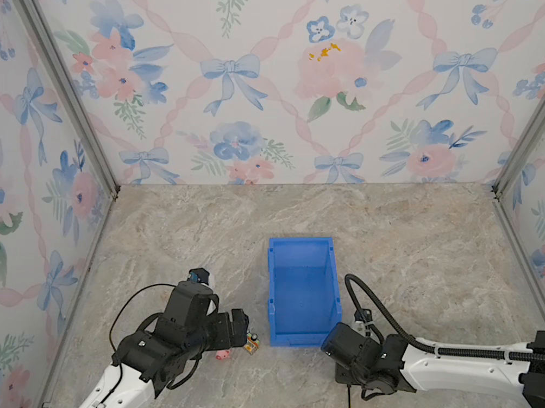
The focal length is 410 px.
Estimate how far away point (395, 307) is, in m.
0.981
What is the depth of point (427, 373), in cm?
57.4
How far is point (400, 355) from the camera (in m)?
0.614
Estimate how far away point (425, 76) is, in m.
0.986
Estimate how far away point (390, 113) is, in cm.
106.0
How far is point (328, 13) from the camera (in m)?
0.878
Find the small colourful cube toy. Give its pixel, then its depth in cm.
(252, 344), 89.3 cm
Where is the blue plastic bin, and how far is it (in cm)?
(304, 300), 99.6 cm
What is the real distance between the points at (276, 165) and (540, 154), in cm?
71.7
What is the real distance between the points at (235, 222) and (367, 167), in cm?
42.5
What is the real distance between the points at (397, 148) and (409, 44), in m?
0.296
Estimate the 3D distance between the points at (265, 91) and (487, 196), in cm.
73.3
